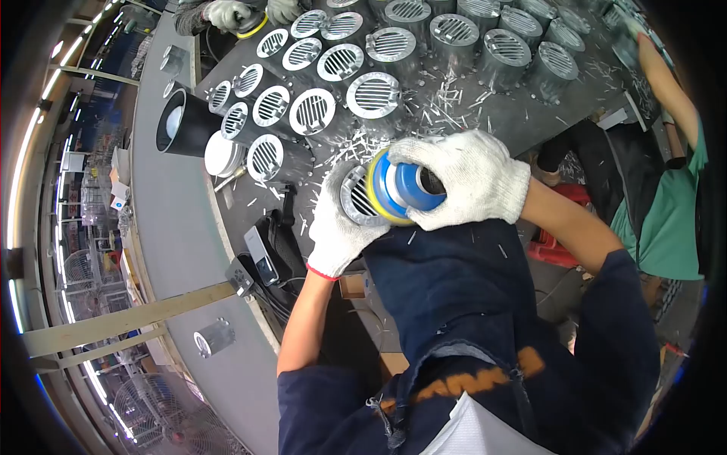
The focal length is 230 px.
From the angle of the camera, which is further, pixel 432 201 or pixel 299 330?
pixel 299 330

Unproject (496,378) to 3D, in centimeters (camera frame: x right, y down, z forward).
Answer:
(16.7, 19.1, 19.9)

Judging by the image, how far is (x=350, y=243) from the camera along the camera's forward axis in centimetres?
34.7

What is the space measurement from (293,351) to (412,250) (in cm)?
35.5

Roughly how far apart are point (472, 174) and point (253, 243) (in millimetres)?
447

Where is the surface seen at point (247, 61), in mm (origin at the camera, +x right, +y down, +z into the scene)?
(-374, -533, 568)

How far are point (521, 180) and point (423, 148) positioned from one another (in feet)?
0.372

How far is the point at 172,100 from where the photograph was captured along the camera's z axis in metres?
0.434

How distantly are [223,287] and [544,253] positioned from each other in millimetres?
1296

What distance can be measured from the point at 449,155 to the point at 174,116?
2.422ft

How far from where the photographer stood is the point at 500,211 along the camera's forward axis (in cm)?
22.0

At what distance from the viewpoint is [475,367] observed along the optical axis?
239mm

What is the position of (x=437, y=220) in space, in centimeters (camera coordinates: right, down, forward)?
(8.6, -0.2, 24.8)

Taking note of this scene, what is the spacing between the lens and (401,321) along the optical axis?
0.526m

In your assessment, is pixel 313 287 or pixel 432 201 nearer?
pixel 432 201

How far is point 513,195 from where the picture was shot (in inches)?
8.14

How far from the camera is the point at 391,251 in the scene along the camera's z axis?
58.5 centimetres

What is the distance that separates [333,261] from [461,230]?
32.3 cm

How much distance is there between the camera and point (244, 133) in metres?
0.413

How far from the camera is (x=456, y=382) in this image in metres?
0.227
